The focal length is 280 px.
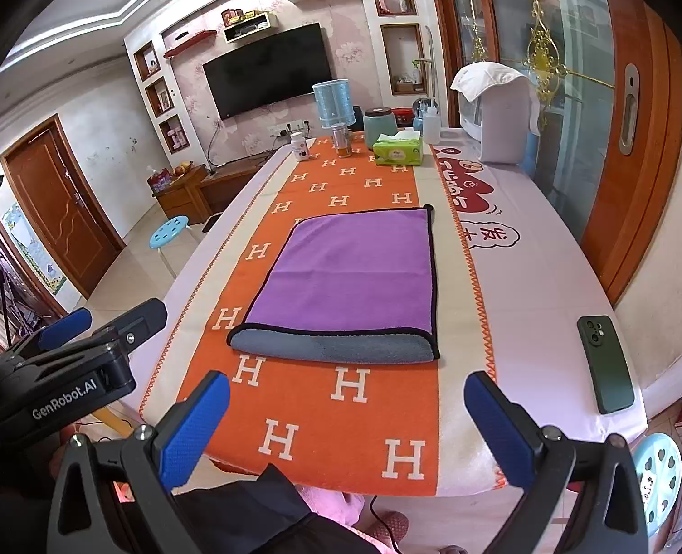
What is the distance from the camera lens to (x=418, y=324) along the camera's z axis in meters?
0.359

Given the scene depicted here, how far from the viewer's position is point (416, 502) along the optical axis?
2.234ft

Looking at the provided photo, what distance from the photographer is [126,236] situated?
111.97 inches

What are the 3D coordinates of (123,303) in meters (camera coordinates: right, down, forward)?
(-1.967, 0.203, 1.928)

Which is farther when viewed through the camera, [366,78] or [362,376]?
[366,78]

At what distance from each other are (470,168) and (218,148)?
2.581 metres

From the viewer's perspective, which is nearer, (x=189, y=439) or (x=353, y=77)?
(x=189, y=439)

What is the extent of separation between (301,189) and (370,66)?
5.940 feet

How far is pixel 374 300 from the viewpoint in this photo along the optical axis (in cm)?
40.6

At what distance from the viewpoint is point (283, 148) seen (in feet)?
3.610

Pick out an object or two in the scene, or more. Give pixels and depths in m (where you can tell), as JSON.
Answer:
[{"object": "tissue box", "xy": [399, 151], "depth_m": 0.706}, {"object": "white appliance", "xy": [496, 116], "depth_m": 0.560}, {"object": "dark green phone", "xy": [605, 365]}]

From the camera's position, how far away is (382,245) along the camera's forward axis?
0.489m

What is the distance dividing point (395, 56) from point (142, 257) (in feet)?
10.013

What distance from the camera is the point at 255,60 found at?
1.738 metres

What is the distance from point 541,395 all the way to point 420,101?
96.6cm

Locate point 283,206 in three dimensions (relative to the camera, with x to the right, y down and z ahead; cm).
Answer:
(-14.7, -18.2, 68.7)

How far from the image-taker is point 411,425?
0.271m

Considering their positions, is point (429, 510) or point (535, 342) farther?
point (429, 510)
